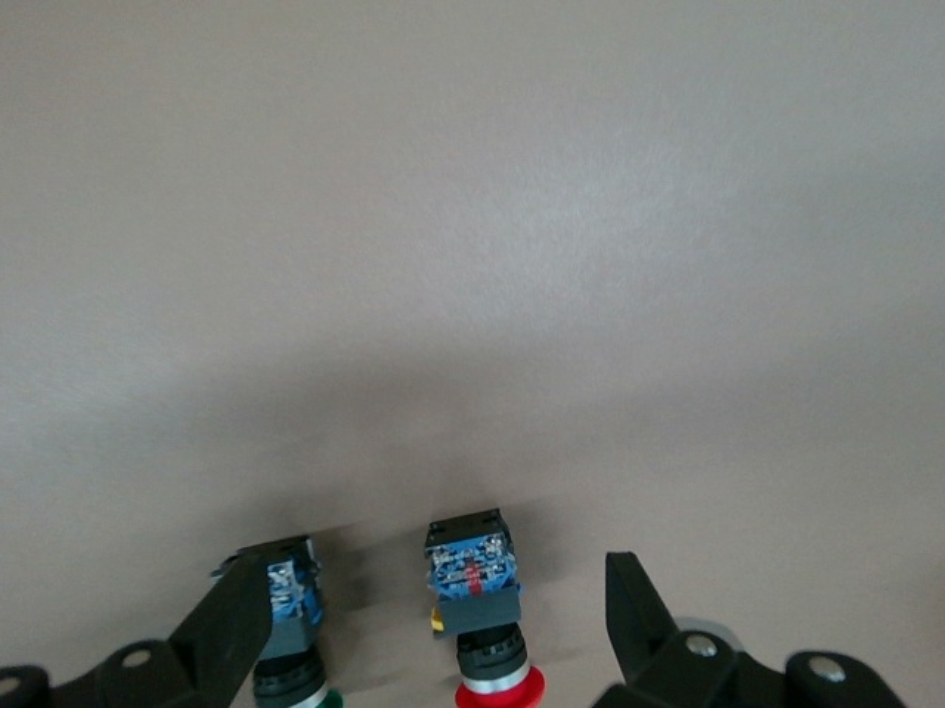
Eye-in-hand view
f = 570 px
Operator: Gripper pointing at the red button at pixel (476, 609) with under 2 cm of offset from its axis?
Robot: no
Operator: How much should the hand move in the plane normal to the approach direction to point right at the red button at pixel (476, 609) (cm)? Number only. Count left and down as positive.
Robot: -1.1, 4.7
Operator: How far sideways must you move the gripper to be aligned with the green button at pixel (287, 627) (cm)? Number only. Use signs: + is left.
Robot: 6.4
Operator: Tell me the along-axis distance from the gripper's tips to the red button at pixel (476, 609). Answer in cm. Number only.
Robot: 5.6
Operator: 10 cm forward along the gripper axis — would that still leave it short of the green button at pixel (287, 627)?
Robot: no
